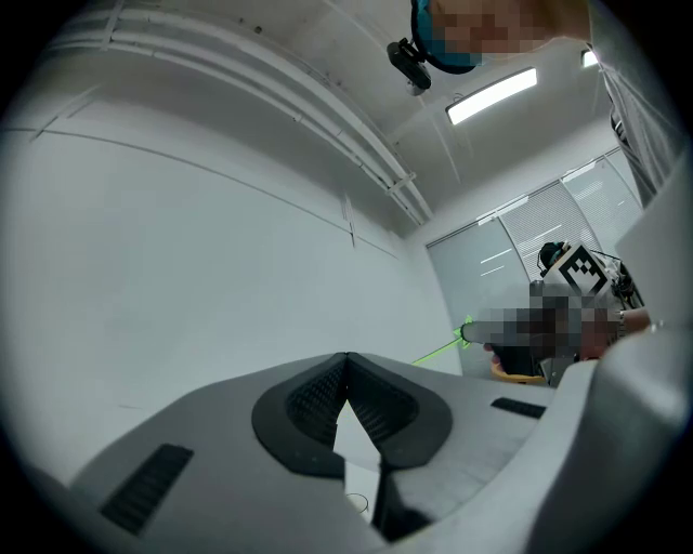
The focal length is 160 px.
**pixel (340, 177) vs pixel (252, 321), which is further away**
Pixel (340, 177)

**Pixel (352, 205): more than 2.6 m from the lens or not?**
No

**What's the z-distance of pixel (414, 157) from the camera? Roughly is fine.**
2.0 m

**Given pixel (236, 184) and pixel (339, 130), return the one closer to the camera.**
Pixel (236, 184)

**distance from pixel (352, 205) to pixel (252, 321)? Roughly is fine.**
1.5 m

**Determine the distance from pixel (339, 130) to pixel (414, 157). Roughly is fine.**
1.6 m

